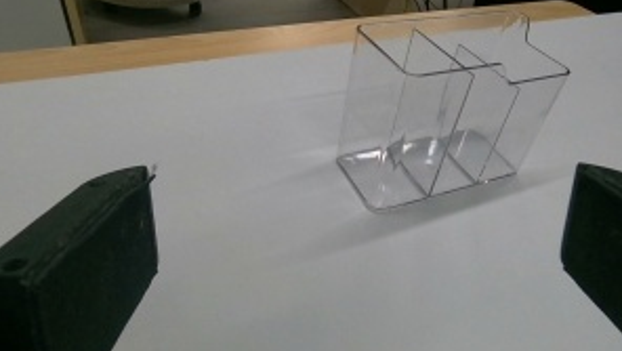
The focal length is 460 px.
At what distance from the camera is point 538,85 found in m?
0.271

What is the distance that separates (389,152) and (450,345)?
10.5cm

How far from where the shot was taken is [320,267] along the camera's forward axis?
0.845 feet

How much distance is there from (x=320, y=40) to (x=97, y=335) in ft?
1.542

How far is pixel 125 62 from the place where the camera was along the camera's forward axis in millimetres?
433

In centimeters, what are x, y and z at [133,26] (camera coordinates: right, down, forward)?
(-69.1, -58.1, 174.8)

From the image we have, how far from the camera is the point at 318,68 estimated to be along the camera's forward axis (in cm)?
42.2

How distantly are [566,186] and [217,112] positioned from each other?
26.7 cm

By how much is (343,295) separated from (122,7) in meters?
1.951

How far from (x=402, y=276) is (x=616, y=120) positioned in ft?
0.943

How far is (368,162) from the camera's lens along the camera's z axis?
27.9cm

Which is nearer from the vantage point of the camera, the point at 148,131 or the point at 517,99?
the point at 517,99

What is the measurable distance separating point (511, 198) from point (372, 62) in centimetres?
14.7

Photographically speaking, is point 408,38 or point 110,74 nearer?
point 408,38

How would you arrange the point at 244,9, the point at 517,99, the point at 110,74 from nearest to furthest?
the point at 517,99
the point at 110,74
the point at 244,9

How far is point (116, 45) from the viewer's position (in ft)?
1.495

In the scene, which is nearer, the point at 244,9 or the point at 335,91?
the point at 335,91

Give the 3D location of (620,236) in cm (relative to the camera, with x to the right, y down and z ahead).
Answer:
(5.4, 1.1, 8.0)

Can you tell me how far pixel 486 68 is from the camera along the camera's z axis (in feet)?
0.791

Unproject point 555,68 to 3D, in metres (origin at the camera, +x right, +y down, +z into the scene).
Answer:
(0.155, -0.068, 0.285)

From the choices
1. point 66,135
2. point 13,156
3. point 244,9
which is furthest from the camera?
point 244,9

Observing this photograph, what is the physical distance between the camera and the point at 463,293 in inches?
10.00

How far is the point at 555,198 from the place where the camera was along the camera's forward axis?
0.319 m
